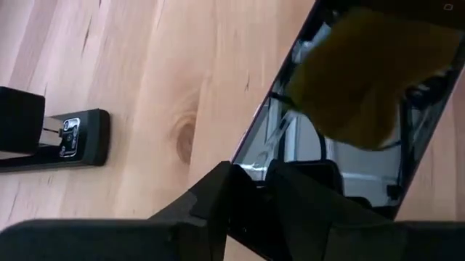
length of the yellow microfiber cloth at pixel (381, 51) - 65 mm.
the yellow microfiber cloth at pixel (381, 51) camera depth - 105 mm.
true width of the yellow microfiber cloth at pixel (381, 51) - 43 mm.
